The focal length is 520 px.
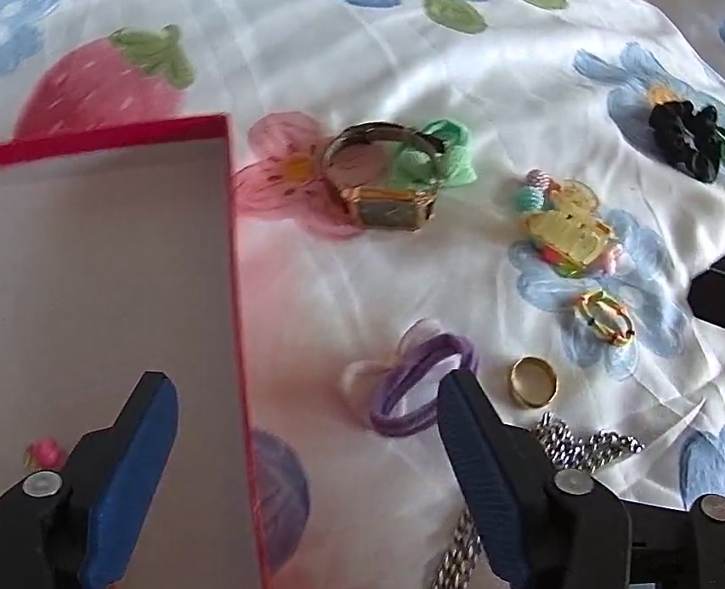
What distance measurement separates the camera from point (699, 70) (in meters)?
0.428

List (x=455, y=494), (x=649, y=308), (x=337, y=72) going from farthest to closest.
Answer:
(x=337, y=72)
(x=649, y=308)
(x=455, y=494)

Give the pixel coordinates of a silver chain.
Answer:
(456, 583)

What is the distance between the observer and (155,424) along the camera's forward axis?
96 mm

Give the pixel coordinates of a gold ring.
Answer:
(533,383)

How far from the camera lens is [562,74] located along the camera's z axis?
33.4cm

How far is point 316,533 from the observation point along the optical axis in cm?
16.8

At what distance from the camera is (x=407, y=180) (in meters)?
0.252

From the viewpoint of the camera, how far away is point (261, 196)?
0.796ft

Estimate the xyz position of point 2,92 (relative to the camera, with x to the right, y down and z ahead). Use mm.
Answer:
(-224, -124, 253)

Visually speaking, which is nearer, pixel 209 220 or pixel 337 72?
pixel 209 220

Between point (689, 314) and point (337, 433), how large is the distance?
20.2 cm

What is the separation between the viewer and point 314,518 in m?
0.170

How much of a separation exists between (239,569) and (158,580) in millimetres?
29

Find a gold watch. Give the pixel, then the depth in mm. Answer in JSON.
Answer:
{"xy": [380, 184], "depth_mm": 254}

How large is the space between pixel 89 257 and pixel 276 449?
119mm

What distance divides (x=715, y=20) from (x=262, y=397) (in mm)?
713

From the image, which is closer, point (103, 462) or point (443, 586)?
point (103, 462)

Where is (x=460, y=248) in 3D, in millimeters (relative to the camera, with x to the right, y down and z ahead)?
(46, -21, 244)

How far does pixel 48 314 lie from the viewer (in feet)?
0.638
